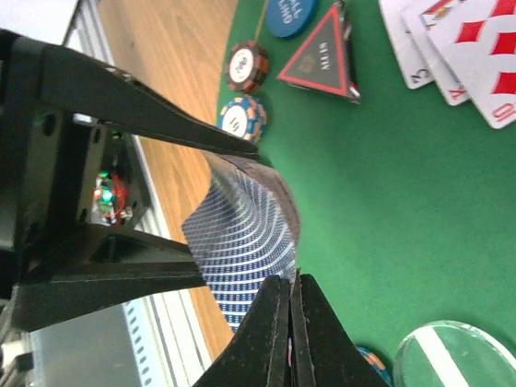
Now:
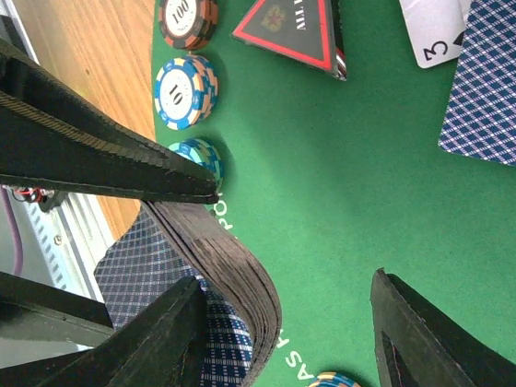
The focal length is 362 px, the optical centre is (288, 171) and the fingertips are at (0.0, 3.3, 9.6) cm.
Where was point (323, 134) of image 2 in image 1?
[343, 145]
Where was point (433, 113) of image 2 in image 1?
[421, 120]
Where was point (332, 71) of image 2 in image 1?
[347, 96]
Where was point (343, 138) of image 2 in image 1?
[356, 147]
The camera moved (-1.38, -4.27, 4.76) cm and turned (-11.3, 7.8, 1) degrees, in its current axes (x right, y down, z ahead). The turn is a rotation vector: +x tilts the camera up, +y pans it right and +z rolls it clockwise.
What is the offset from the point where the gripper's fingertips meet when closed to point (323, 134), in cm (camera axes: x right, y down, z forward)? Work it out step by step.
Match in image 1: (343, 145)
Lens distortion: small
Corrected for the turn = (343, 145) rotated by (11.3, -7.8, -1) degrees = (293, 71)
Parallax in y = 71 - 134 = -63 px
Pixels from centre = 71 - 171 = -100 px
Depth = (focal length * move down - pixels from centre * move ahead) / parallax = (362 * (-4.27) - (-100) * 4.76) / (-63) = (-1545.74 - (-476)) / (-63) = -1069.74 / (-63) = 17.0 cm
Right of the camera = (x - centre x) * depth / focal length = (323 - 288) * 17.0 / 362 = 1.6 cm
Down from the camera = (y - centre y) * depth / focal length = (134 - 171) * 17.0 / 362 = -1.7 cm
Offset = (right, down, depth) - fingertips = (1.6, -1.7, 17.0) - (0.0, 3.3, 9.6) = (1.6, -5.0, 7.4) cm
Would closing now pinch that exact spot? no
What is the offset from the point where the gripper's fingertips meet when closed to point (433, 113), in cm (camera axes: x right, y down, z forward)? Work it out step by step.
Match in image 1: (421, 120)
Lens distortion: small
Corrected for the turn = (421, 120) rotated by (11.3, -7.8, -1) degrees = (371, 46)
Parallax in y = 46 - 113 = -67 px
Pixels from centre = 46 - 171 = -125 px
Depth = (focal length * move down - pixels from centre * move ahead) / parallax = (362 * (-4.27) - (-125) * 4.76) / (-67) = (-1545.74 - (-595)) / (-67) = -950.74 / (-67) = 14.2 cm
Right of the camera = (x - centre x) * depth / focal length = (433 - 288) * 14.2 / 362 = 5.7 cm
Down from the camera = (y - centre y) * depth / focal length = (113 - 171) * 14.2 / 362 = -2.3 cm
Offset = (right, down, depth) - fingertips = (5.7, -2.3, 14.2) - (0.0, 3.3, 9.6) = (5.7, -5.6, 4.6) cm
Would closing now pinch that exact spot? no
